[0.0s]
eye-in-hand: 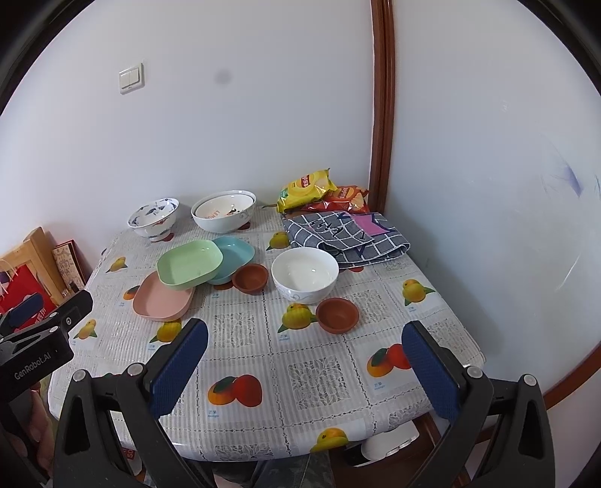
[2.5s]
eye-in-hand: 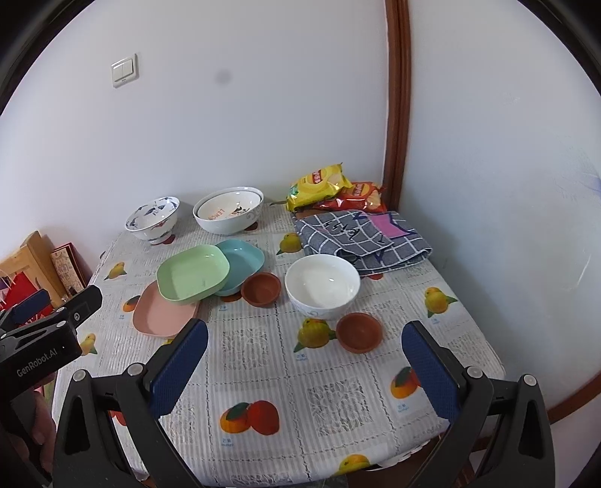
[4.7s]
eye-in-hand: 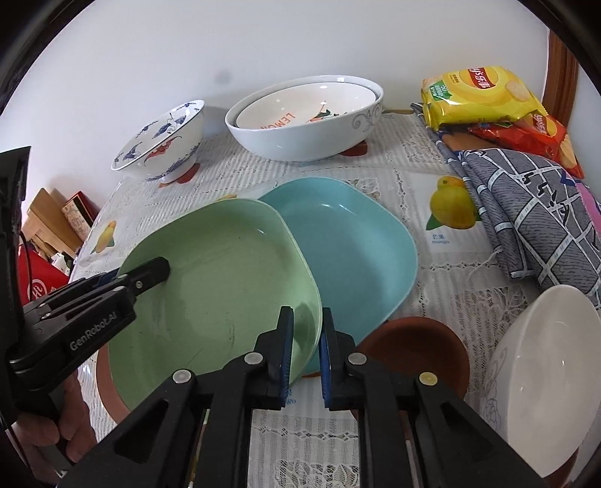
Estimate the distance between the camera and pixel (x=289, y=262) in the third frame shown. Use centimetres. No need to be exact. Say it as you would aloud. Fourteen centimetres
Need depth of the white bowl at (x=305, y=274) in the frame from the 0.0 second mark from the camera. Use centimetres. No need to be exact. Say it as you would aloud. Forty-six centimetres
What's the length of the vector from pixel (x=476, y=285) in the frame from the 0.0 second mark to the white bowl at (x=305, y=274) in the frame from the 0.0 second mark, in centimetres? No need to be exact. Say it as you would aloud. Forty-two centimetres
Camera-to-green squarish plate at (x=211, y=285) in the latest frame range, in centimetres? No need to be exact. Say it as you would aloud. Fifteen centimetres
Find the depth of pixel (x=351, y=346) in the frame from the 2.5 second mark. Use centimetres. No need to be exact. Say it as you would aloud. Thirty-two centimetres
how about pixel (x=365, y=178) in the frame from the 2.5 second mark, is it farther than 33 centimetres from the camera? Yes
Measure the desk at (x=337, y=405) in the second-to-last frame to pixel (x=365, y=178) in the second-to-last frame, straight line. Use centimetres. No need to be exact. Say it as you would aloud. Seventy centimetres
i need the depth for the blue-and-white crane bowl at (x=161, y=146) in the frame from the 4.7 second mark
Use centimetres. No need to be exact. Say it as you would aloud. Twenty-three centimetres
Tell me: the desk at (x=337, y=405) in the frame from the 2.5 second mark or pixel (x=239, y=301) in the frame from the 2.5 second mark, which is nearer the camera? The desk at (x=337, y=405) in the frame from the 2.5 second mark
